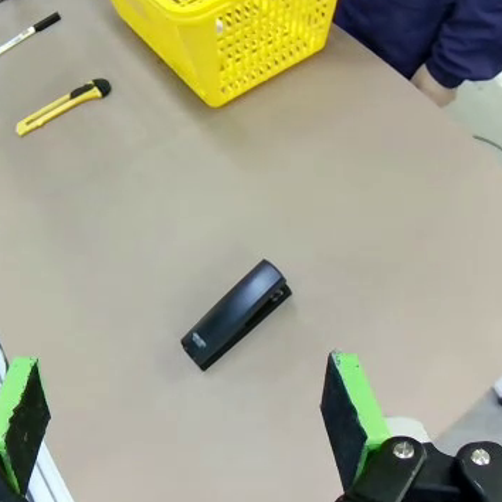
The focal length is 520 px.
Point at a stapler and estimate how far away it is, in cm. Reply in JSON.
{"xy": [237, 311], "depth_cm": 45.9}
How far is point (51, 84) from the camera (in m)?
0.736
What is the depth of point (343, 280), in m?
0.504
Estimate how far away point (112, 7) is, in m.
0.810
